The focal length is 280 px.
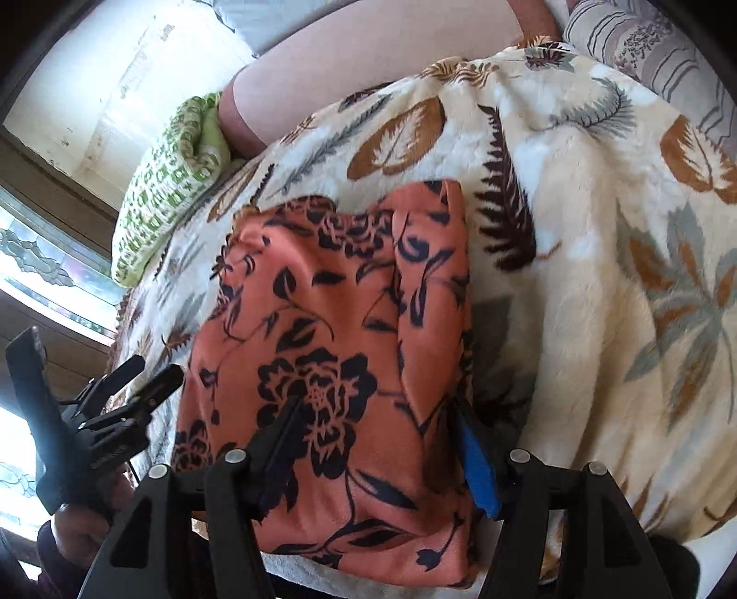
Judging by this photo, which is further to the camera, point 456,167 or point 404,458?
point 456,167

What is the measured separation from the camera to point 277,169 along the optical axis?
1.320 feet

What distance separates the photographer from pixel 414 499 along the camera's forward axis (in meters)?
0.09

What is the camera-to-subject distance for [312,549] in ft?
0.34

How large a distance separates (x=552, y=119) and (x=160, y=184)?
28.55 inches

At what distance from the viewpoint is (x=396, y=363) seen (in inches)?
4.70

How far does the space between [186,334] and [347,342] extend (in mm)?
319

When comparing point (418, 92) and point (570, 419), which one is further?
point (418, 92)

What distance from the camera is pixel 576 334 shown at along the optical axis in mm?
106

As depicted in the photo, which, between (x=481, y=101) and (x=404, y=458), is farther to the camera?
(x=481, y=101)

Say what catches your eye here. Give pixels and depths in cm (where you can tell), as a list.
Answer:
- garment [332,332]: 15.0 cm
- window [42,277]

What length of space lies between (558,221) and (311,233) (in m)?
0.16

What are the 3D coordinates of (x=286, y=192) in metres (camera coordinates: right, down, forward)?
(-0.120, -0.184, 0.349)

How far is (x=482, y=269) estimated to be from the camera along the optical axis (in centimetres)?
17.2

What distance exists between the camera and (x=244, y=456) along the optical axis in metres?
0.07

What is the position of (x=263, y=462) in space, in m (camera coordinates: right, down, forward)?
(-0.032, 0.040, 0.072)

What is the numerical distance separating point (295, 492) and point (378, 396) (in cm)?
6.1

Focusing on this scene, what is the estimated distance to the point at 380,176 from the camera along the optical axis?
0.27 meters
